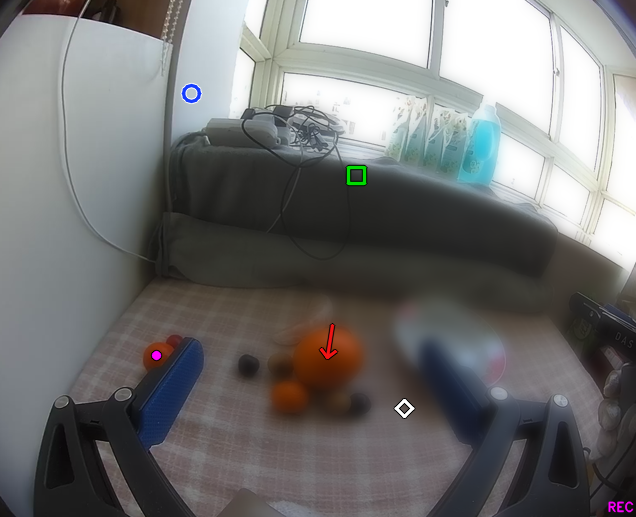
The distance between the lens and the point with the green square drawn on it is 38.2 centimeters.
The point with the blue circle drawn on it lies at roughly 37.3 centimeters from the camera.
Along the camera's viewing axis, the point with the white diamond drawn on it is 24.1 centimeters out.
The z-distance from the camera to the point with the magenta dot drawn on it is 21.3 centimeters.
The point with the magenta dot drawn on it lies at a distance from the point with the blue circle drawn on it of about 45.2 centimeters.
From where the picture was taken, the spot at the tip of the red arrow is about 23.1 centimeters away.
